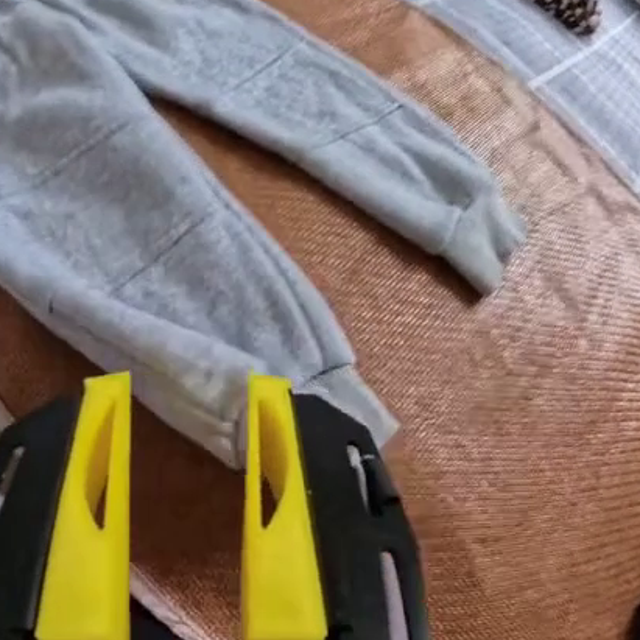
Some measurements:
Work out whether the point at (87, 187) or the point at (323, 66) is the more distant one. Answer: the point at (323, 66)
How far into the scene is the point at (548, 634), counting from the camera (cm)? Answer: around 25 centimetres
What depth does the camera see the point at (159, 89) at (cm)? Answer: around 33 centimetres
